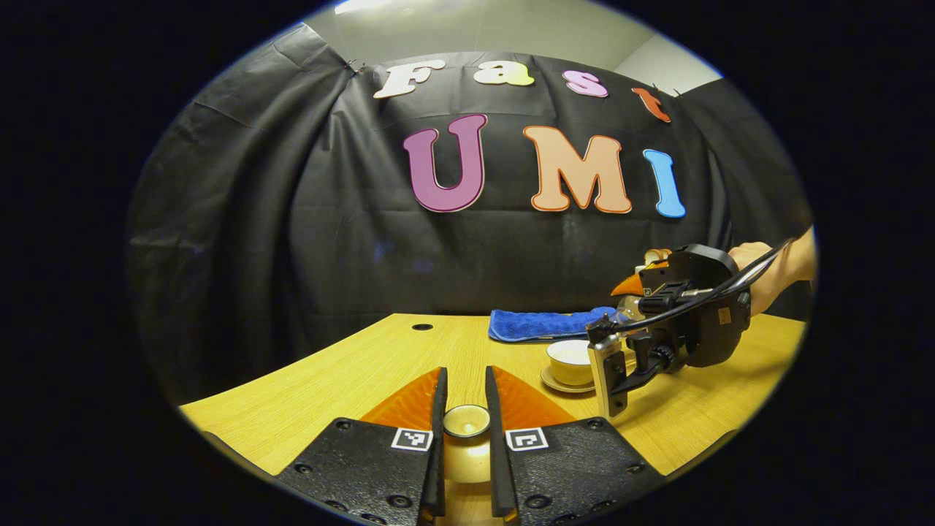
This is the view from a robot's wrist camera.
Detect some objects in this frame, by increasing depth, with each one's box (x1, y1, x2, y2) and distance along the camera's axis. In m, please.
- white cup: [546, 340, 593, 386]; 0.235 m
- blue towel: [489, 307, 616, 342]; 0.466 m
- orange letter: [524, 126, 632, 213]; 0.564 m
- purple letter: [403, 114, 487, 212]; 0.606 m

